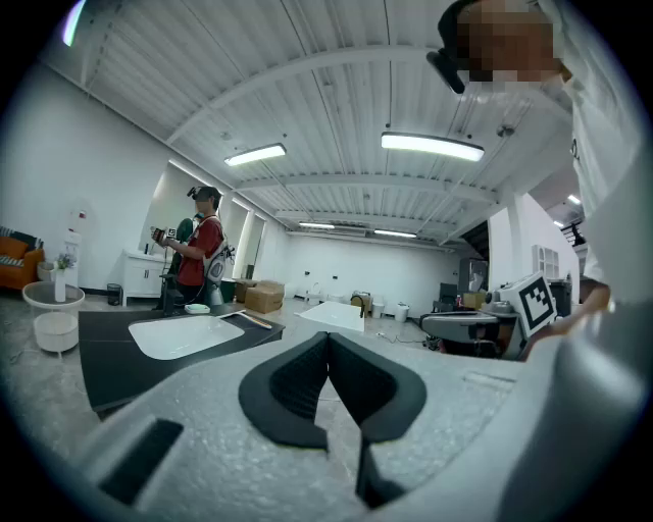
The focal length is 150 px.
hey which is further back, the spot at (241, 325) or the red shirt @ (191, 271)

It's the red shirt @ (191, 271).

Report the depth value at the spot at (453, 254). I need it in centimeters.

The spot at (453, 254) sits about 434.1 cm away.

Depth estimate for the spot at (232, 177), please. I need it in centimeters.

I'd estimate 313.1 cm.

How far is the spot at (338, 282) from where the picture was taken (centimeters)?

Approximately 510.1 cm.

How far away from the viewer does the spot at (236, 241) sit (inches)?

Its depth is about 157.5 in.

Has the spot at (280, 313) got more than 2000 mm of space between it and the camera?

yes

